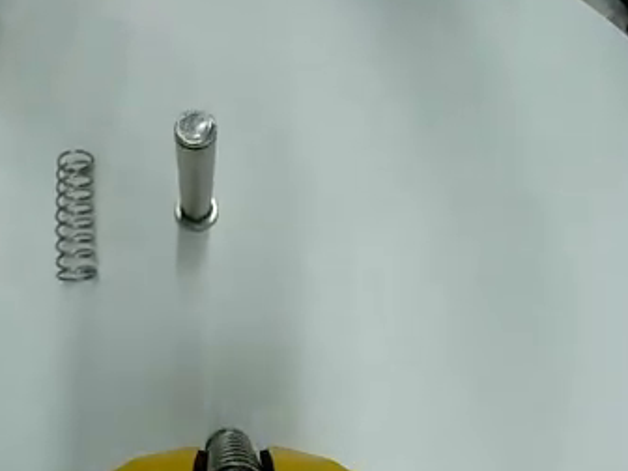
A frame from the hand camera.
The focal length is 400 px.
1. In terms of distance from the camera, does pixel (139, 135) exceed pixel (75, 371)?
Yes
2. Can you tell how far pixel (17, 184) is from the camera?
Its depth is about 13.2 cm.
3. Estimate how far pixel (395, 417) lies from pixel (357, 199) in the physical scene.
My estimate is 9.1 cm.
